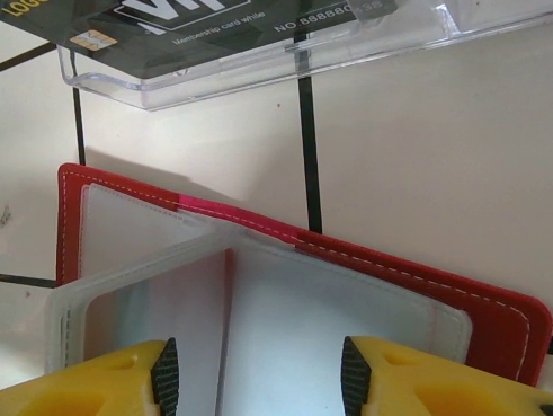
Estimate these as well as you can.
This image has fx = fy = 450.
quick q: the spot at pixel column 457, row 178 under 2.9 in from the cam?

no

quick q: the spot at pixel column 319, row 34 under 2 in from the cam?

no

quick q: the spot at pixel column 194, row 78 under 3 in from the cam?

no

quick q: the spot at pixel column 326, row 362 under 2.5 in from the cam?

no

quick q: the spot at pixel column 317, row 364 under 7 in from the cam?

yes

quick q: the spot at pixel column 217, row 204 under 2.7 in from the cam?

no

